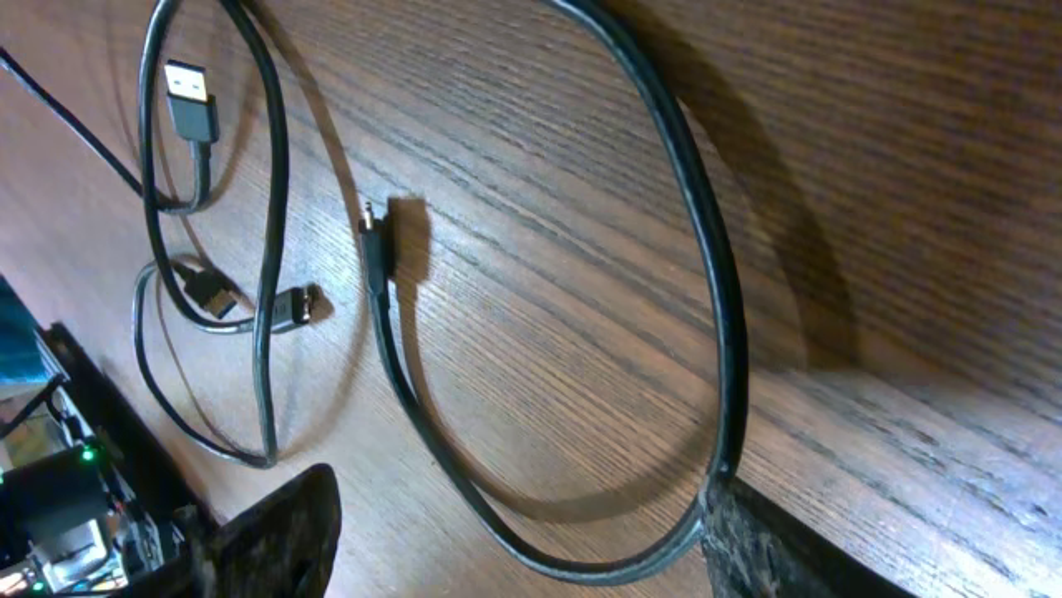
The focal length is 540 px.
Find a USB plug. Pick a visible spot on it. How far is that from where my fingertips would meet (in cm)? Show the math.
Where the fingertips would meet: pixel (525, 495), depth ≈ 9.5 cm
USB plug: pixel (193, 110), depth ≈ 21.5 cm
Ahead = object depth - fingertip depth = 21.5 - 9.5 = 12.0 cm
Right of the fingertips ≈ -13.4 cm
Down from the fingertips ≈ -11.0 cm
Distance = sqrt(ahead^2 + right^2 + down^2) = sqrt(12.0^2 + (-13.4)^2 + (-11.0)^2) = 21.1 cm
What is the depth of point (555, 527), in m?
0.16
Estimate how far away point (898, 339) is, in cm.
9.3
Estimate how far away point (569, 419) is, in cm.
14.6
